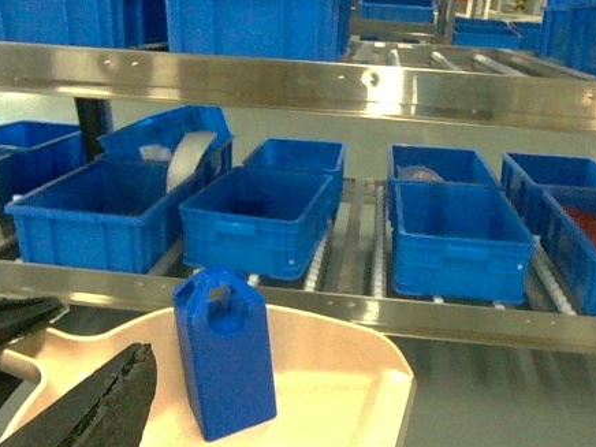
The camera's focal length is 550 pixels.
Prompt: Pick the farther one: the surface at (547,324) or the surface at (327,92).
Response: surface at (547,324)

